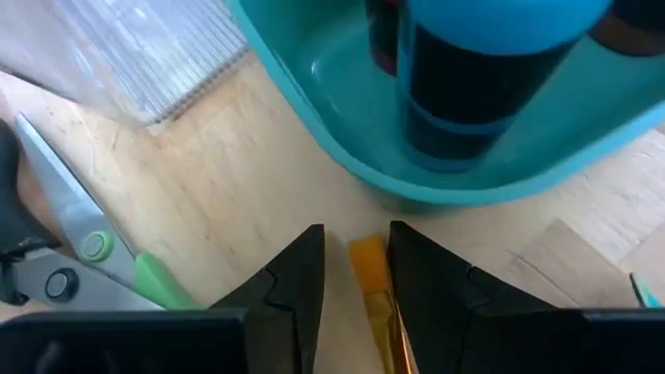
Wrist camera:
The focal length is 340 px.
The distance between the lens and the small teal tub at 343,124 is 4 inches.
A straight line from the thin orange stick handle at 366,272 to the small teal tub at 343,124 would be 2 inches long.
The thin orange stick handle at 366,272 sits 4 inches from the camera.
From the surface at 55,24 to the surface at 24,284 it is 4 inches.
